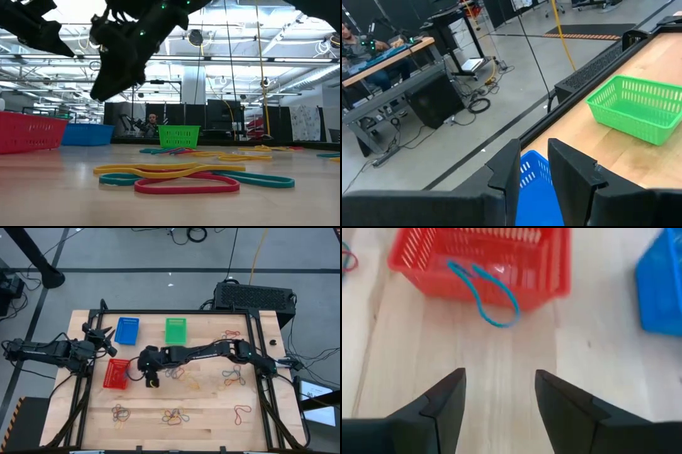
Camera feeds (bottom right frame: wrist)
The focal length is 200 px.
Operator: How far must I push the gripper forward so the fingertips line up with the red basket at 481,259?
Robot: 15.4cm.
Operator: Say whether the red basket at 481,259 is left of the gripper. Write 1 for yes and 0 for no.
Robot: 1
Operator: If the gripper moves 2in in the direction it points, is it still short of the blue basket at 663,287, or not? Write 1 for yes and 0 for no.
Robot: 1
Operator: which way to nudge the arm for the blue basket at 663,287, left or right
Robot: Right.
